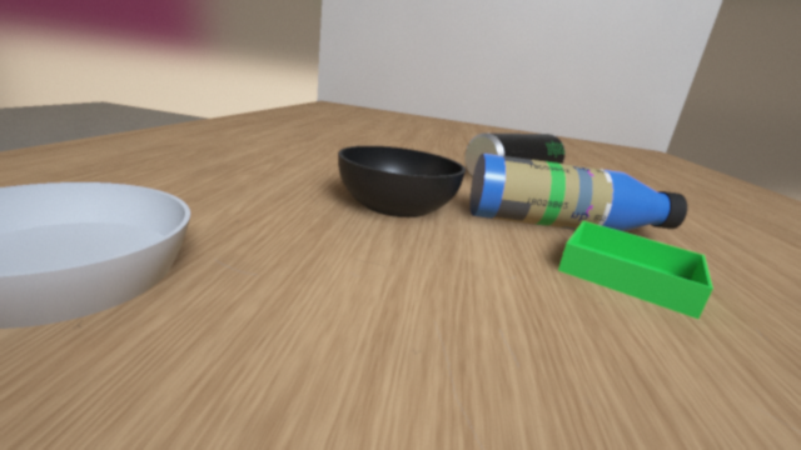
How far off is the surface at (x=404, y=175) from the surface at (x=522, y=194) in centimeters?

9 centimeters.

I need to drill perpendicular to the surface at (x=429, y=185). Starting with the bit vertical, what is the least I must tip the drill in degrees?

85 deg.

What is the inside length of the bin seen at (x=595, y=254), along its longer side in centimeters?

7 centimeters.

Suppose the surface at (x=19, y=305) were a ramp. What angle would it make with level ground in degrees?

68 deg.

